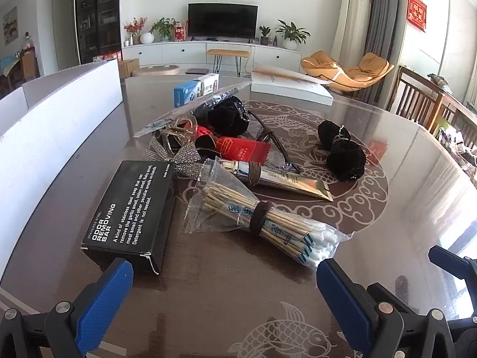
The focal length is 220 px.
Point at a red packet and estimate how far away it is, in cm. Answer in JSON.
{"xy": [231, 148], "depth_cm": 25.1}
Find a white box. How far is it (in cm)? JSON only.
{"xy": [210, 81], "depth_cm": 40.4}
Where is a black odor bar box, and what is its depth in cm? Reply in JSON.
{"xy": [128, 226], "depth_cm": 14.0}
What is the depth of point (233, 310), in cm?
14.5
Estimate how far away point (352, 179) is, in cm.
26.1
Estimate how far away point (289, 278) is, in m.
0.17
